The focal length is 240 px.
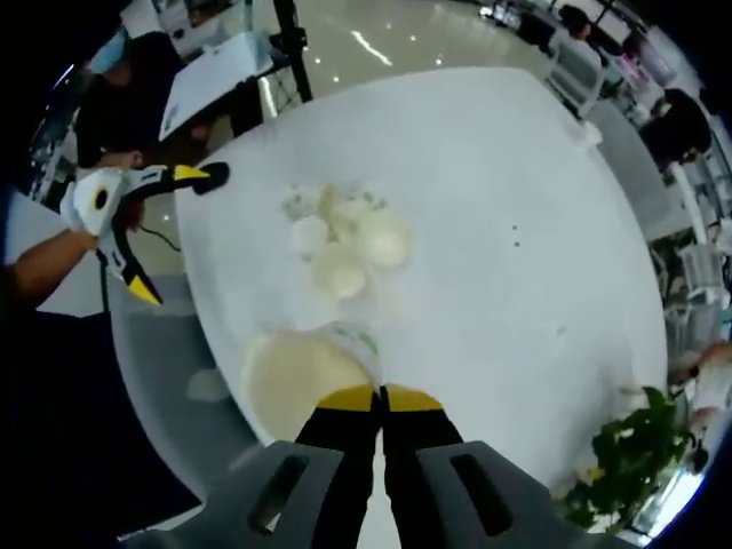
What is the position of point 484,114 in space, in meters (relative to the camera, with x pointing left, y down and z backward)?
(-0.263, -0.401, -0.453)

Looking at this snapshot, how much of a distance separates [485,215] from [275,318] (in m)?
0.410

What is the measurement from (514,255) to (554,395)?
0.305 metres

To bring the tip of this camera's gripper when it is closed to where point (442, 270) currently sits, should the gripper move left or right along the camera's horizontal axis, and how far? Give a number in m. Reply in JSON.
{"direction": "right", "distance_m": 0.096}

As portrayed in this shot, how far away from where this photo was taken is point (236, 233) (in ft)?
1.267

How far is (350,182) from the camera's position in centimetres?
40.7

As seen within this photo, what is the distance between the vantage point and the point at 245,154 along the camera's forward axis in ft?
1.355

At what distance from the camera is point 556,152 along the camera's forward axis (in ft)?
1.474

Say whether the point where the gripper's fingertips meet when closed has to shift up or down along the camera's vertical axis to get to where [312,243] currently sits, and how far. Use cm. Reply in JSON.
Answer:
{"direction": "up", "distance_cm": 10.3}

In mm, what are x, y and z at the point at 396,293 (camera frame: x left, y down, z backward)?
(-31, 23, -380)

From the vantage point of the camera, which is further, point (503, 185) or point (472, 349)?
point (503, 185)

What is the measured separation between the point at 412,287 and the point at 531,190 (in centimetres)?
34.7

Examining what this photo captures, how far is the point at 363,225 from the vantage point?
31.6 centimetres

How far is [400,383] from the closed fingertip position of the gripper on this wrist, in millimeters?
258

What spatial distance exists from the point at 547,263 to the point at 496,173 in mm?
210

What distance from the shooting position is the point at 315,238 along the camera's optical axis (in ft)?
1.021

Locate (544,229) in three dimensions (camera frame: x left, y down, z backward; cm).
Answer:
(-34.9, -10.3, -40.9)

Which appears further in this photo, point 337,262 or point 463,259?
point 463,259

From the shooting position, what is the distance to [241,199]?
1.302 feet

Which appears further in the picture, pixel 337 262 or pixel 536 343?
pixel 536 343

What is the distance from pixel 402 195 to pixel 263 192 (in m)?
0.256

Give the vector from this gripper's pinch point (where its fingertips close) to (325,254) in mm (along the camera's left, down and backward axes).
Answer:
(78, -87, -182)

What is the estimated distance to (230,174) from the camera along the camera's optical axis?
405mm

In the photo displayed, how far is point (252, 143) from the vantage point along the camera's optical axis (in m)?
0.418

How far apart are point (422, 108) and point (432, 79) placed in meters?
0.147
